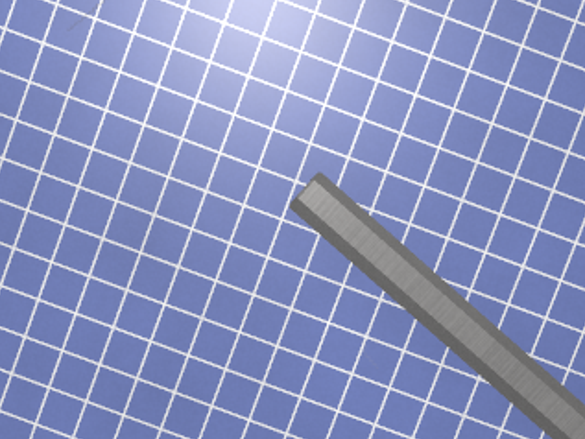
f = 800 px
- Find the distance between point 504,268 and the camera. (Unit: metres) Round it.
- 0.17 m.
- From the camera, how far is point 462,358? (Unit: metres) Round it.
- 0.17 m.
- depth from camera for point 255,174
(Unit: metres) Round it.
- 0.17 m.
